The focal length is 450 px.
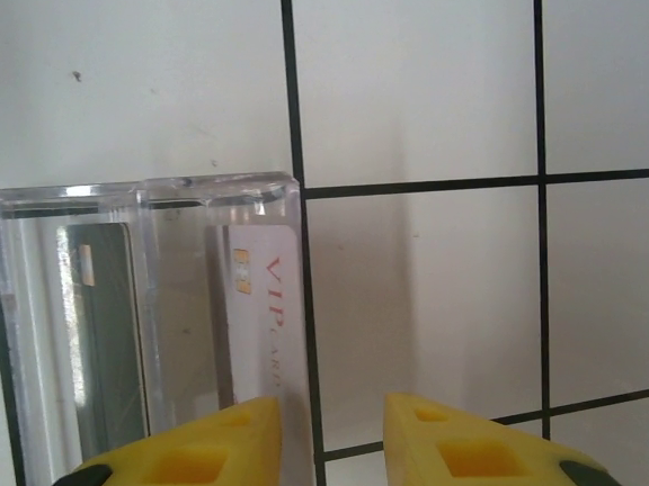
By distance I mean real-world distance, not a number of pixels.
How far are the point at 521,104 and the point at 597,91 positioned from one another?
3.7cm

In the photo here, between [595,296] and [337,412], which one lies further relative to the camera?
[595,296]

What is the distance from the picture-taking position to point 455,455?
0.226 ft

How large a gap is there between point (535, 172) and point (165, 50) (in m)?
0.146

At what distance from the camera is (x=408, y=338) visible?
17.2cm

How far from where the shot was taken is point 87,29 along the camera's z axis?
14.0cm

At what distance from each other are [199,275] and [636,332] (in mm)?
189

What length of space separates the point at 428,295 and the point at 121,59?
13.6 cm

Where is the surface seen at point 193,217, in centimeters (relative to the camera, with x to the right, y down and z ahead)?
(-4.4, -0.8, 15.0)

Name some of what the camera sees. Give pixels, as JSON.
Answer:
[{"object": "clear plastic box", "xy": [30, 317]}, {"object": "white card", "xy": [263, 317]}]

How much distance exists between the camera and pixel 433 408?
79 mm

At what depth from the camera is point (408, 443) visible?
0.221ft

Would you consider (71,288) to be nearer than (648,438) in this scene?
Yes

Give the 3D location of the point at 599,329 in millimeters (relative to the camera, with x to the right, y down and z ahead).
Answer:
(120, 38, 192)

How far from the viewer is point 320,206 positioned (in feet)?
0.526

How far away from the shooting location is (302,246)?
0.524 feet

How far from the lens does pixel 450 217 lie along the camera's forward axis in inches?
6.79

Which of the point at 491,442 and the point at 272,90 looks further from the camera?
the point at 272,90
